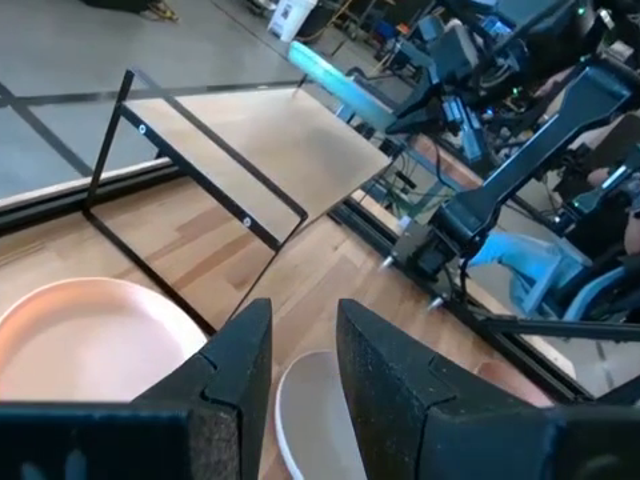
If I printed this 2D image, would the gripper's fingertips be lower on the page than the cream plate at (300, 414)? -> no
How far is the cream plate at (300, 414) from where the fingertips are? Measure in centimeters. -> approx. 35.6 cm
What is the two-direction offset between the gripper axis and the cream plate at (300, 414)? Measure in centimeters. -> right: 1.9 cm / down: 25.2 cm
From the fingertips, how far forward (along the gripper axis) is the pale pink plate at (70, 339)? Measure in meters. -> approx. 0.218 m
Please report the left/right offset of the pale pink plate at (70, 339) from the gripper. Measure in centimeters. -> left: 18.2 cm
